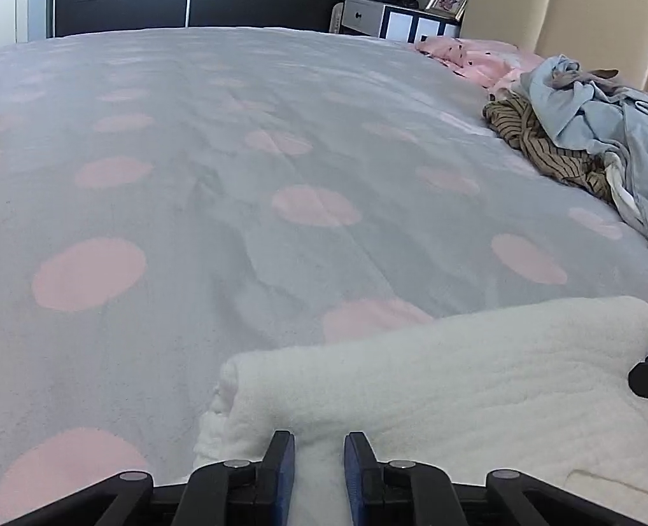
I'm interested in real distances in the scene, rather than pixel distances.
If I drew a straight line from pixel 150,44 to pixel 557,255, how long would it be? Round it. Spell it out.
One hundred one centimetres
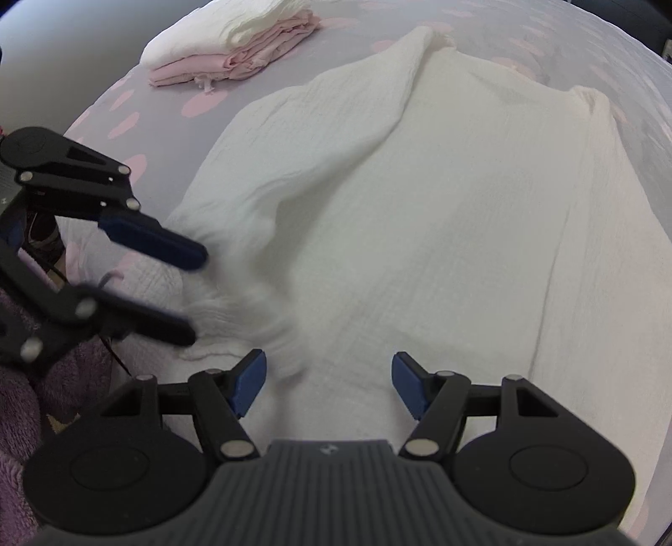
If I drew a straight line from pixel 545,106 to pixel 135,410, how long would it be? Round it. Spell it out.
Forty-five centimetres
